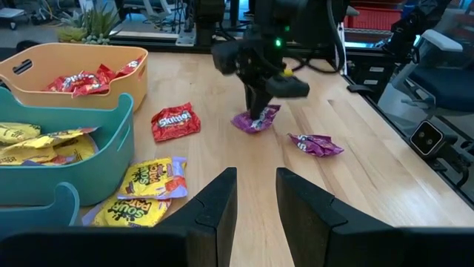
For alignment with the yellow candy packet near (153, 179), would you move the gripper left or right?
left
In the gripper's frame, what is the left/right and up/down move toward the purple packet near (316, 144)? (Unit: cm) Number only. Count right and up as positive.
(10.9, -8.4)
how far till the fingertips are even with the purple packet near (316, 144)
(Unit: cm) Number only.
24.7
